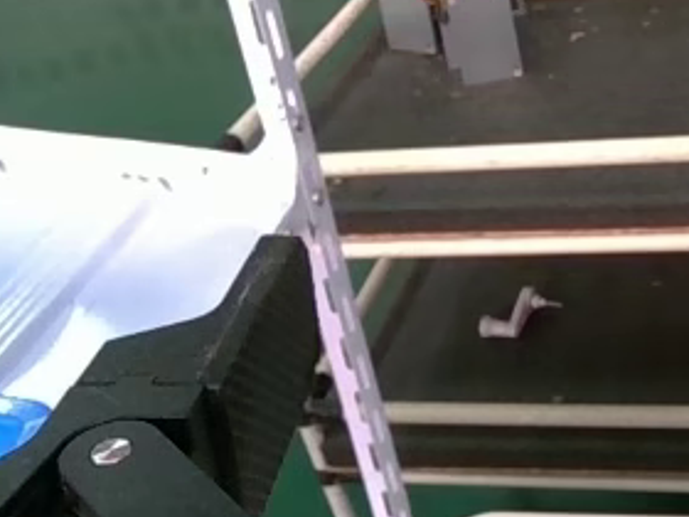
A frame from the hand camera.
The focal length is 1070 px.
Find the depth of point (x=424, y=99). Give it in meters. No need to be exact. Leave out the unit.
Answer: 1.50
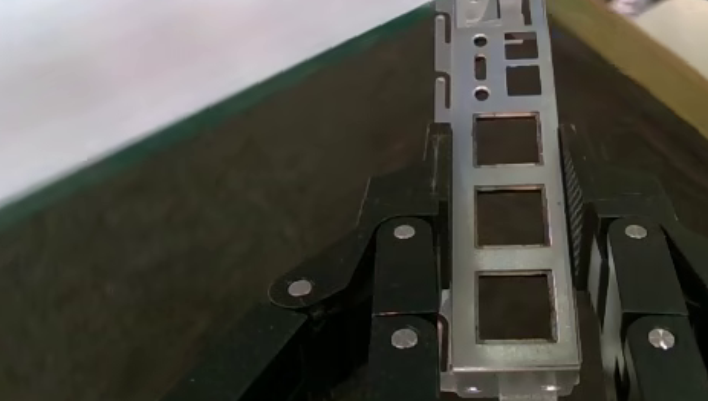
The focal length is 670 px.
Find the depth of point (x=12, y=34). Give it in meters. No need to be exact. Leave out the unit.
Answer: 0.49
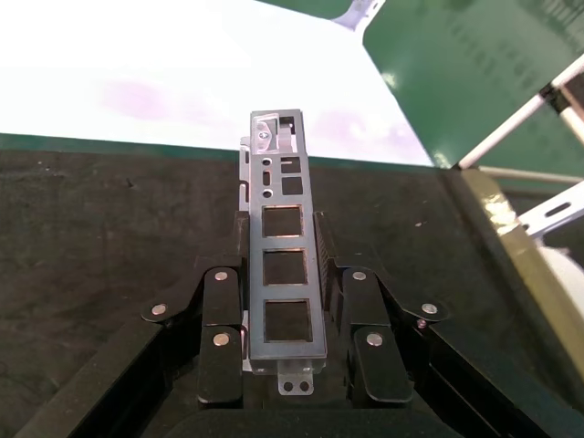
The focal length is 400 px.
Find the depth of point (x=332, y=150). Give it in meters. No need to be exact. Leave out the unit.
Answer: 0.53
